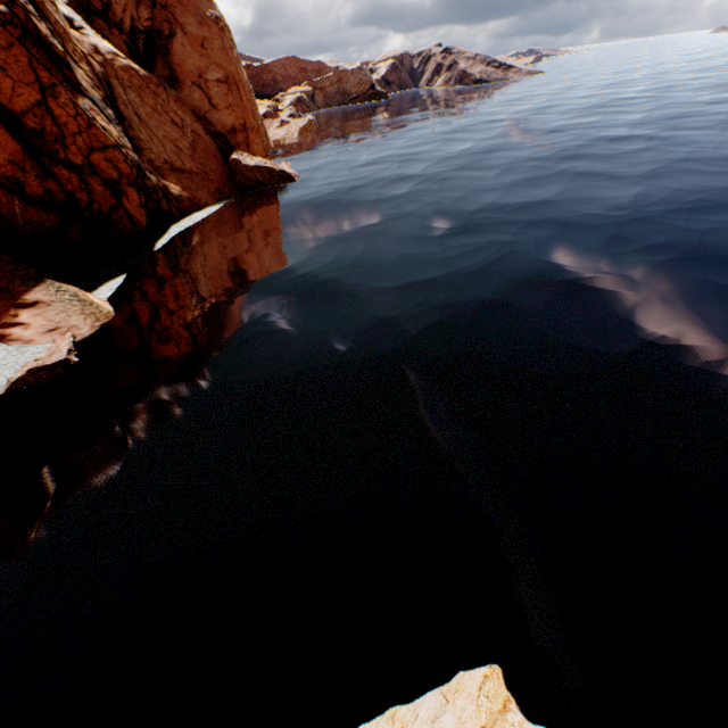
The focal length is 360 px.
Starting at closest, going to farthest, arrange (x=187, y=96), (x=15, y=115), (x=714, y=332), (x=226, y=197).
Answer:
(x=714, y=332), (x=15, y=115), (x=226, y=197), (x=187, y=96)

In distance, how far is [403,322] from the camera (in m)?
13.0

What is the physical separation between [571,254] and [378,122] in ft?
186

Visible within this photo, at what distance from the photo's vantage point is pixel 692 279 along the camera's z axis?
13.2m

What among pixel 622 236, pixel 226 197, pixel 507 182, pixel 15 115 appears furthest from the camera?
pixel 226 197

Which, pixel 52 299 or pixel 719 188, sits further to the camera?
pixel 719 188

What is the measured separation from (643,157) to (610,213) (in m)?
12.8

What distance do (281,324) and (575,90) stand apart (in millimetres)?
80755

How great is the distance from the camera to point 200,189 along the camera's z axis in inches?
1120

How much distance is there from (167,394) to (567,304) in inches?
542

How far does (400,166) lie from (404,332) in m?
26.1

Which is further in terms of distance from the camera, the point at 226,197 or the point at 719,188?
the point at 226,197

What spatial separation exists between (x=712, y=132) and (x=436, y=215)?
28.0m

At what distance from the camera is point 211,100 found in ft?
113

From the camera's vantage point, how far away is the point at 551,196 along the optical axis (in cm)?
2202

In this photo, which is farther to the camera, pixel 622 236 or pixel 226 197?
pixel 226 197

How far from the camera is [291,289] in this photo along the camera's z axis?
16.1 meters

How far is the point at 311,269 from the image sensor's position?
690 inches

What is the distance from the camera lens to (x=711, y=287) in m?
12.7

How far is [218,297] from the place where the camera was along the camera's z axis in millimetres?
16219

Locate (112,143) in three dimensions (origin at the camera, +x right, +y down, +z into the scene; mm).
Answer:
(-14612, -12765, 21109)

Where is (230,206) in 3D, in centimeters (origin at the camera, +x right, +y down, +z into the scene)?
(-1039, -1225, 2830)

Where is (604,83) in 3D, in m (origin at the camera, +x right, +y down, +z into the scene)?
(44.99, -52.43, 68.06)
